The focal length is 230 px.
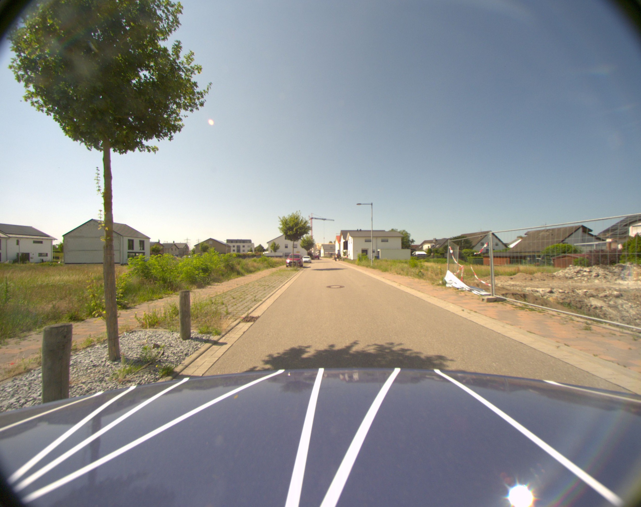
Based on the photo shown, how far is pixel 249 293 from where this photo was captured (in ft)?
31.3

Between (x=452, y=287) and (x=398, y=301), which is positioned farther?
(x=452, y=287)

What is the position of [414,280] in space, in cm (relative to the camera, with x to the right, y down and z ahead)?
(505, 135, 1223)

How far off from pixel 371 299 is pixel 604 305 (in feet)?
29.1

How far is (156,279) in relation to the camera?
8.67 meters

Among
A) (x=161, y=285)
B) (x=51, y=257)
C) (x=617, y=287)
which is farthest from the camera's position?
(x=51, y=257)

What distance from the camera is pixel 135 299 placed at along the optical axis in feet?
22.7

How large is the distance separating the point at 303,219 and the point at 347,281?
12.3m

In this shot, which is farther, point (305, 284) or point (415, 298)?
point (305, 284)

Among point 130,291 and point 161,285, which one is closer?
point 130,291

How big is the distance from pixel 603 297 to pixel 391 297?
8.27 m

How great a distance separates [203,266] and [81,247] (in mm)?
56997

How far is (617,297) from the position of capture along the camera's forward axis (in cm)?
862

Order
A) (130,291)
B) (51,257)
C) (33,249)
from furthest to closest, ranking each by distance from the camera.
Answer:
(51,257) > (33,249) > (130,291)

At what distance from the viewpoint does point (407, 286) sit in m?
10.5

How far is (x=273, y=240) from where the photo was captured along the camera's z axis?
7592 cm

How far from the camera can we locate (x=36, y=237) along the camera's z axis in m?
52.9

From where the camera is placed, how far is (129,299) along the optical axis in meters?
7.08

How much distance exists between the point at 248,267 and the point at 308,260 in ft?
90.4

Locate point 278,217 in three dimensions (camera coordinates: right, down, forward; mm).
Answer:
(-4381, -3865, 22928)

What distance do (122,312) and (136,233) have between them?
61.7 meters

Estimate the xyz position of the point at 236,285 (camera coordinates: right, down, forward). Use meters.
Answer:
(-4.47, 1.54, 11.82)

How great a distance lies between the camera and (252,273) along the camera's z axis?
18.0m
